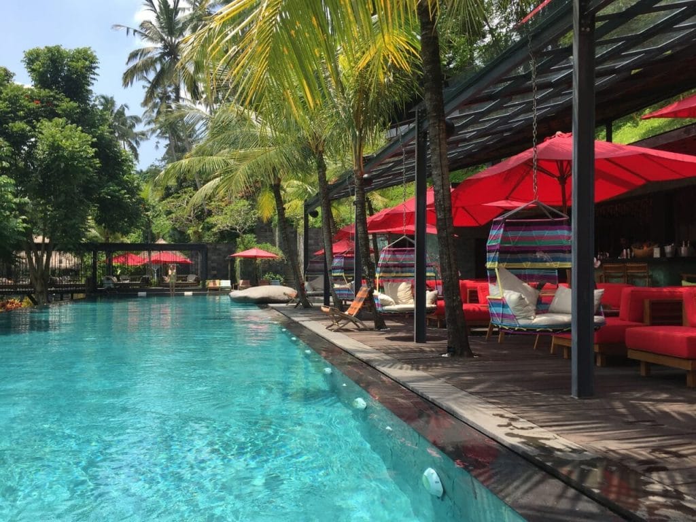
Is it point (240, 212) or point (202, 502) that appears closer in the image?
point (202, 502)

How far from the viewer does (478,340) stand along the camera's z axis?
27.2ft

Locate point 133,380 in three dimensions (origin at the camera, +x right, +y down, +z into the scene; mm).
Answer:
(-2351, 1315, 6574)

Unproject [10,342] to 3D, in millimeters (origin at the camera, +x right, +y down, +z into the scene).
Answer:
(-5693, 1370, 10117)

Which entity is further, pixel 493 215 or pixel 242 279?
pixel 242 279

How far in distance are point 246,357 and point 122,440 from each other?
385cm

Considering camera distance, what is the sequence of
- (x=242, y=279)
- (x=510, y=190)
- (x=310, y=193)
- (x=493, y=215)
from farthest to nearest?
1. (x=242, y=279)
2. (x=310, y=193)
3. (x=493, y=215)
4. (x=510, y=190)

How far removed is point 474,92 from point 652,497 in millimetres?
4614

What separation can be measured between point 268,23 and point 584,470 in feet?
10.3

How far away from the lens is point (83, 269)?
27.2 metres

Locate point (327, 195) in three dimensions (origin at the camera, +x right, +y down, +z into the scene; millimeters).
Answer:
(-420, -1373, 12555)

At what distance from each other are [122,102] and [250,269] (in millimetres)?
29619

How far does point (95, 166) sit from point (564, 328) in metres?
20.0

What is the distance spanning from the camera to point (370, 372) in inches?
238

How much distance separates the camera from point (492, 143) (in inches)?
423

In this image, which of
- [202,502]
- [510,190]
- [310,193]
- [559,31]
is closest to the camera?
[202,502]

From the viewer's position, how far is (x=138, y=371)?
7188 millimetres

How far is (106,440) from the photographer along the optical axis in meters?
4.32

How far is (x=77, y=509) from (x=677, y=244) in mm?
9772

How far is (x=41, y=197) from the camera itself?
801 inches

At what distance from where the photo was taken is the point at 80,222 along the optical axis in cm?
2075

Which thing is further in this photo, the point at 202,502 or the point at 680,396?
the point at 680,396

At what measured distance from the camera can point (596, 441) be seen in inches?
130
